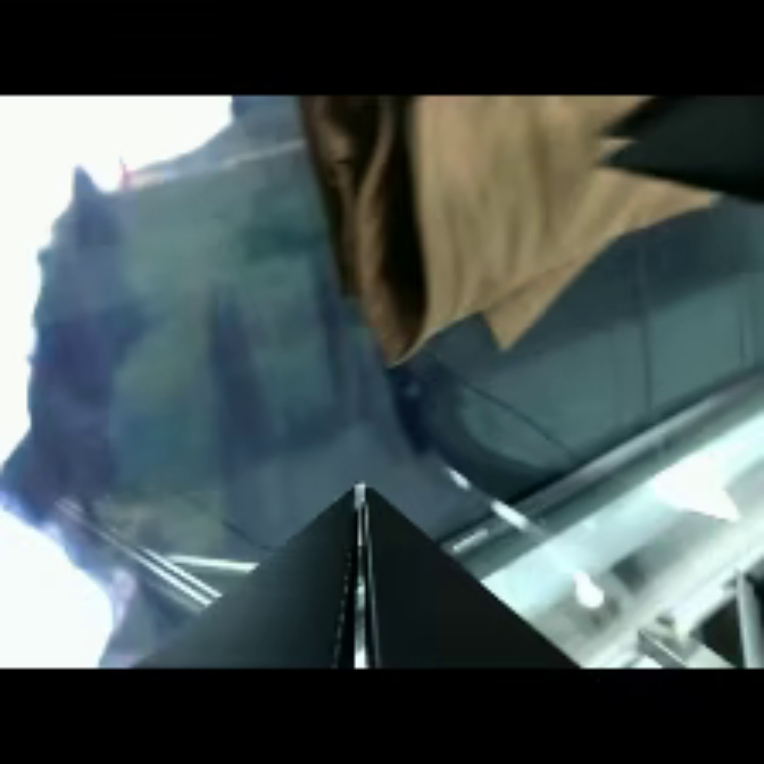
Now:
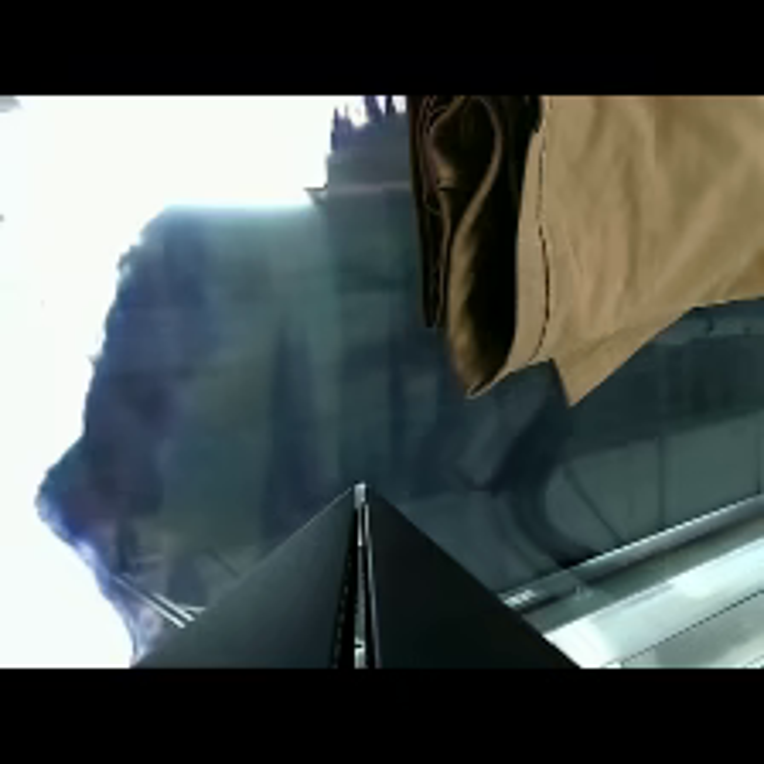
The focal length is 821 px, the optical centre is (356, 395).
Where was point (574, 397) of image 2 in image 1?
[506, 341]
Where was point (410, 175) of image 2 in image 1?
[312, 146]
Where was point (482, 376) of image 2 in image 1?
[404, 342]
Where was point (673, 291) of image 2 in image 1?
[595, 227]
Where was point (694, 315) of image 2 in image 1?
[626, 239]
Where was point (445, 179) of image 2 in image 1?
[340, 150]
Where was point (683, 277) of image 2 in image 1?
[604, 212]
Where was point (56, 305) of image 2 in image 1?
out of view
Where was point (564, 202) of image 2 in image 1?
[471, 158]
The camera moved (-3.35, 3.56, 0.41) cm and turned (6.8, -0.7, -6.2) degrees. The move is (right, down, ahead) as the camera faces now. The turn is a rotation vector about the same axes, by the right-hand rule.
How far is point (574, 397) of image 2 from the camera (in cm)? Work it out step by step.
Same point in image 1: (506, 341)
Lens distortion: small
Corrected for the turn = (506, 341) rotated by (-6.8, 0.7, 6.2) degrees = (516, 455)
Parallax in x = 516 - 574 = -58 px
Pixels from centre = 516 - 356 = 160 px
Depth = (focal length · move right - pixels from centre · move ahead) / parallax = (821 · (-3.35) - 160 · 0.41) / (-58) = (-2750.35 - 65.6) / (-58) = -2815.95 / (-58) = 48.6 cm
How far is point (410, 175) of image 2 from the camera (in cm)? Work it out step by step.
Same point in image 1: (312, 146)
Lens distortion: small
Corrected for the turn = (312, 146) rotated by (-6.8, 0.7, 6.2) degrees = (344, 246)
Parallax in y = 246 - 175 = 71 px
Pixels from centre = 246 - 395 = -149 px
Depth = (focal length · move down - pixels from centre · move ahead) / parallax = (821 · 3.56 - (-149) · 0.41) / 71 = (2922.76 - (-61.09)) / 71 = 2983.85 / 71 = 42.0 cm
